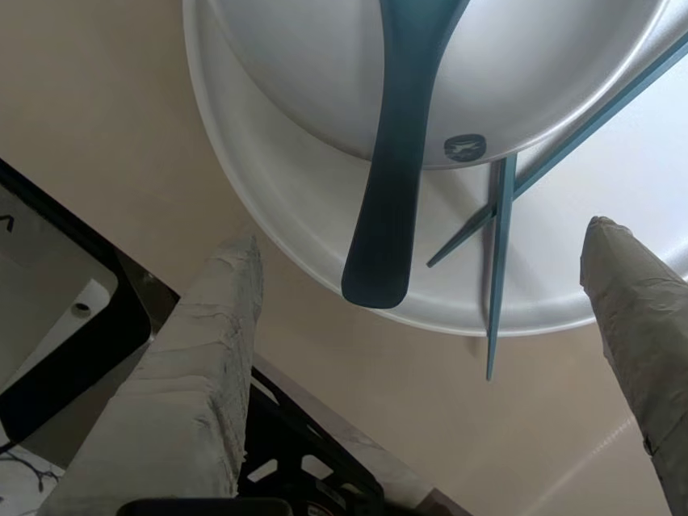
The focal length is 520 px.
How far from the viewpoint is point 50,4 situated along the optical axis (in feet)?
0.63

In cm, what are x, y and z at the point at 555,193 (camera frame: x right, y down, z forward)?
(8.9, -2.7, 21.2)

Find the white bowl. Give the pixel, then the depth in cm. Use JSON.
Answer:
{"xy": [554, 58], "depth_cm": 13.5}

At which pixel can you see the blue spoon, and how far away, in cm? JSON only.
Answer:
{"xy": [392, 179], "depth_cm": 13.7}

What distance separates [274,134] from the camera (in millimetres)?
206

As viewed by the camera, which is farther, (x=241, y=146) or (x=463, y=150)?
(x=241, y=146)

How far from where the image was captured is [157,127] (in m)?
0.21

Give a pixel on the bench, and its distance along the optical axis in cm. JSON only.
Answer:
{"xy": [69, 98], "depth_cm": 21.1}

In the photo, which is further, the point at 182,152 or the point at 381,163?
the point at 182,152

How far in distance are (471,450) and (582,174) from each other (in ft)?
0.62

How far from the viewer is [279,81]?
0.457 ft

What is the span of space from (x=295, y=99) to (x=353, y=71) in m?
0.02

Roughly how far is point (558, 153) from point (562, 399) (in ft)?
0.51

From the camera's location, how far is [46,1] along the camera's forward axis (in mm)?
193

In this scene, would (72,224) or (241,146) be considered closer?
(241,146)

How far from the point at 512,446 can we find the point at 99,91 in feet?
0.93

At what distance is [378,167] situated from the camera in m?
0.14

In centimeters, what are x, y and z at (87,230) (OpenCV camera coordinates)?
(-16.6, -1.8, 35.4)

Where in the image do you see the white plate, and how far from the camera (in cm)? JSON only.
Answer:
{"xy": [676, 179], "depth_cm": 20.4}

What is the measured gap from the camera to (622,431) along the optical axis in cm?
29.7

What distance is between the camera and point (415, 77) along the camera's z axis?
5.64 inches
